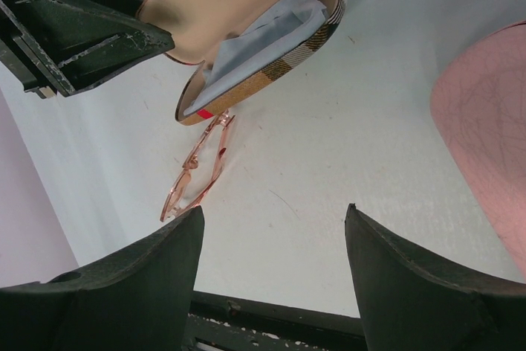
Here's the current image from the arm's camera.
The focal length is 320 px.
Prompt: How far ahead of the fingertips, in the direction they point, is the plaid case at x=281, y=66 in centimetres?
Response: 8.5 cm

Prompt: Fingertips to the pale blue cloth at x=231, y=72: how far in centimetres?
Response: 11.0 cm

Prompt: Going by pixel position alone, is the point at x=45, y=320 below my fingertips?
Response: yes

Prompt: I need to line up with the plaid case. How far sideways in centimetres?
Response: 0.5 cm to the right

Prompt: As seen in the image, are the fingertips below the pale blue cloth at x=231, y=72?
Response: yes

